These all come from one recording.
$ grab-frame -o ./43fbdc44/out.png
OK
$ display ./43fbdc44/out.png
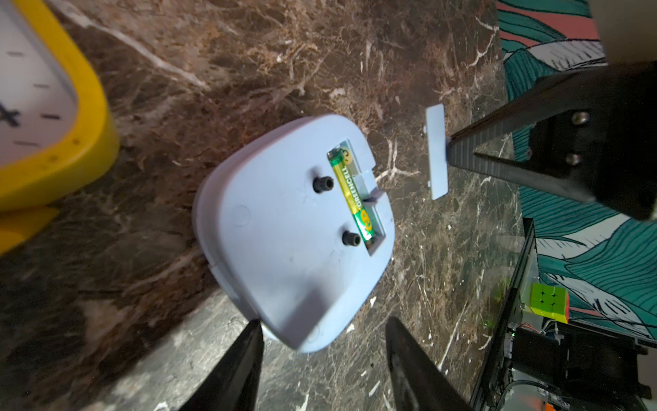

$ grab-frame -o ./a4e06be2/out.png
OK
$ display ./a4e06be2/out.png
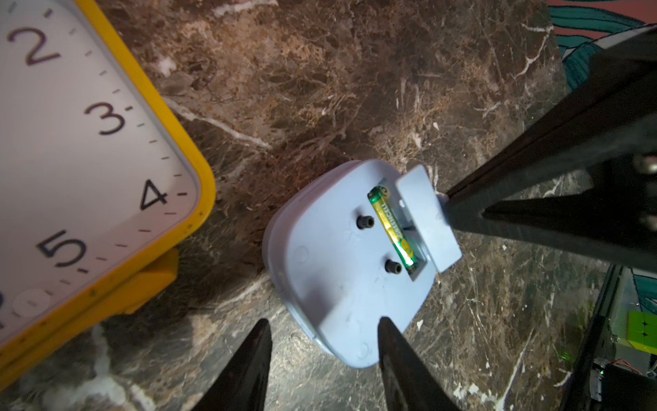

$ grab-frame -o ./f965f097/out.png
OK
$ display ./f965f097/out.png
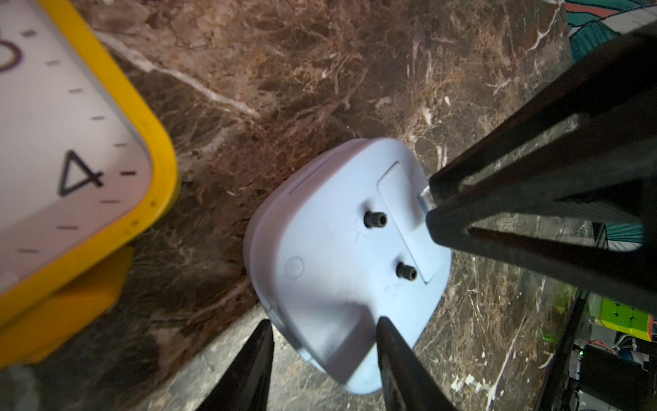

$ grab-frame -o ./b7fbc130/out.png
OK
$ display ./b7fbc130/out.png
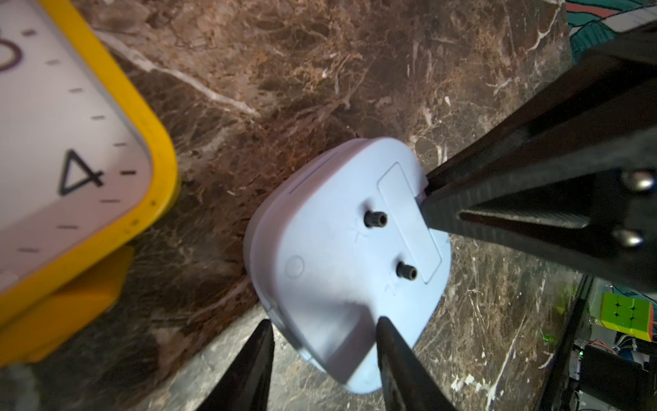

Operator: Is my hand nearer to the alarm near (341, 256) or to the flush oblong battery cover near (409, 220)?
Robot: The alarm
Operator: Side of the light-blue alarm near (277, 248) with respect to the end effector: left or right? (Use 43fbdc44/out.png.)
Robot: Left
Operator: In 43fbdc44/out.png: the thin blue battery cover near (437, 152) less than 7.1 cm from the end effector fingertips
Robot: No
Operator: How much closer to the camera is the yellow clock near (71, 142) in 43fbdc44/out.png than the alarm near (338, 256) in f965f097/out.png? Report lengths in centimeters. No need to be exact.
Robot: 3 cm
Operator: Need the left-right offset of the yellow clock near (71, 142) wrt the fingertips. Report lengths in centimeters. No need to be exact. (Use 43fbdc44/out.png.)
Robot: Left by 6 cm
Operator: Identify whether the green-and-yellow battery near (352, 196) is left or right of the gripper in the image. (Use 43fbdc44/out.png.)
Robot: Right
